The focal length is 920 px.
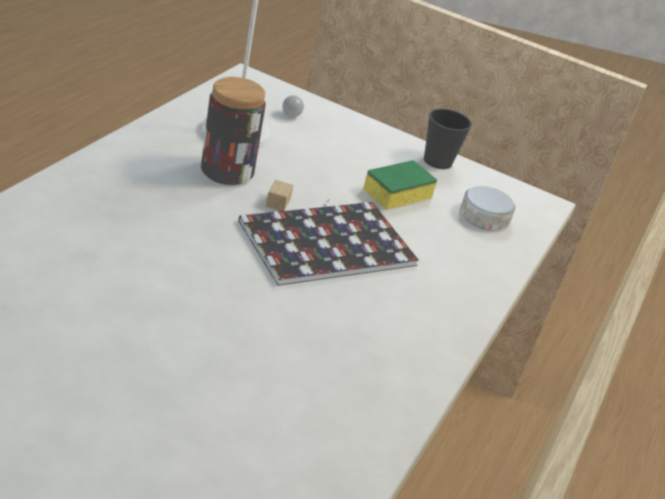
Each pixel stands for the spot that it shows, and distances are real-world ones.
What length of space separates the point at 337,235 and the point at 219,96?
0.268 m

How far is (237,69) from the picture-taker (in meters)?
1.758

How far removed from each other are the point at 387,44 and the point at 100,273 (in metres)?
1.034

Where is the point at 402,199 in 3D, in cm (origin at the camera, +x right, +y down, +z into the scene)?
(11.2, -8.0, 146.0)

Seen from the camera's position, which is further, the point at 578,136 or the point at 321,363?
the point at 578,136

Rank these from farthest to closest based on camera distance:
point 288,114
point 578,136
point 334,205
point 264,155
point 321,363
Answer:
1. point 578,136
2. point 288,114
3. point 264,155
4. point 334,205
5. point 321,363

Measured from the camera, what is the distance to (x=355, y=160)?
156.2 cm

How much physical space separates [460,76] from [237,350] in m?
1.046

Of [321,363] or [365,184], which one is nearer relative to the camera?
[321,363]

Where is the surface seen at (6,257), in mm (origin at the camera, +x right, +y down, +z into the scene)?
(-423, 10, 1187)

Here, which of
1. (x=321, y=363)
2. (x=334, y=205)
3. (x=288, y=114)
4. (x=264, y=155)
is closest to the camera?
(x=321, y=363)

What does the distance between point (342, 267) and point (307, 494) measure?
0.398m

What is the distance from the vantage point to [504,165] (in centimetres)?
200.9

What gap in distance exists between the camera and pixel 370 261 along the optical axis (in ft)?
4.315

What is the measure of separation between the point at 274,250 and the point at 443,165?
1.411 ft

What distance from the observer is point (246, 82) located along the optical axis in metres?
1.388

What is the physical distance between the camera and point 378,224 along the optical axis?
139.6 centimetres

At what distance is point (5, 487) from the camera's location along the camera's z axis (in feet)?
2.976

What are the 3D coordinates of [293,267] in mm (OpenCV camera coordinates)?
(-55, 25, 1269)

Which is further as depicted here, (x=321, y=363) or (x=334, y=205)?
(x=334, y=205)

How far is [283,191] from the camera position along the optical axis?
4.552 feet

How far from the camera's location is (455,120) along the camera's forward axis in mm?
1600

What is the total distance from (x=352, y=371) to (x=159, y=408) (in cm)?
24.7
